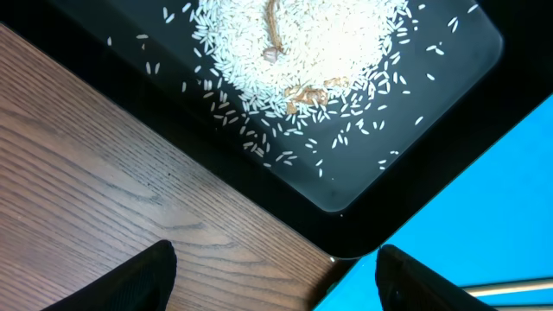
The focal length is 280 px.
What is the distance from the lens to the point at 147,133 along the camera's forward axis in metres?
0.19

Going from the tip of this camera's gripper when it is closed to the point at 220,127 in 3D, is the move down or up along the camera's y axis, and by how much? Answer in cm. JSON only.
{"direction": "up", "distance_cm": 5.3}

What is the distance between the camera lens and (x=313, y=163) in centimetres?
20.1

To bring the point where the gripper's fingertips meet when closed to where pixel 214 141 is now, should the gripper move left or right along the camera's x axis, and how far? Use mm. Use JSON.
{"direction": "left", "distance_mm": 41}

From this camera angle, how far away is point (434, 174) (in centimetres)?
18.0

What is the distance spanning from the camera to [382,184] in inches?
8.11

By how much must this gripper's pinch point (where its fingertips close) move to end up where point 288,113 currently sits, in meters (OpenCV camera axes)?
(0.008, -0.062, 0.091)

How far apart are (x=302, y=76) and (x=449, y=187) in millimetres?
145

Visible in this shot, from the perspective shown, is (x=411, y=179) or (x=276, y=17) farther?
(x=411, y=179)

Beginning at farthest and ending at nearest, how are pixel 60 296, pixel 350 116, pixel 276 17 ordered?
pixel 60 296 → pixel 350 116 → pixel 276 17

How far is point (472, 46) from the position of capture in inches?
7.03

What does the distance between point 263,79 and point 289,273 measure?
0.16 metres

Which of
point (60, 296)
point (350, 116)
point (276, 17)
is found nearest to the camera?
point (276, 17)

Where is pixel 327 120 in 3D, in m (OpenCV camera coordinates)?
(0.033, -0.024, 0.190)

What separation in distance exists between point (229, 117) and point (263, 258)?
122 mm

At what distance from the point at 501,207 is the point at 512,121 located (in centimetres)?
10.3

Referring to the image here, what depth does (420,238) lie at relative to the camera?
23.2 centimetres

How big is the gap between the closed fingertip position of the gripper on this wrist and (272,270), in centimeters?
15.6

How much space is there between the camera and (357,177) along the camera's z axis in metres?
0.21

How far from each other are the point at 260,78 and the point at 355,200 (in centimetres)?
11.5

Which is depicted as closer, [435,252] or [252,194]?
[252,194]

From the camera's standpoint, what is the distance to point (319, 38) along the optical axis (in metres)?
0.17

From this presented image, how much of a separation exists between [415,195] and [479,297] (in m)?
0.17

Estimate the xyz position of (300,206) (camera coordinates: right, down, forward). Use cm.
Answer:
(1.6, 3.7, 20.4)

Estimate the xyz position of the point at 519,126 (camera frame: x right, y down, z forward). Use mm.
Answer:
(175, -22, 201)

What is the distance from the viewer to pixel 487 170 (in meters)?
0.21
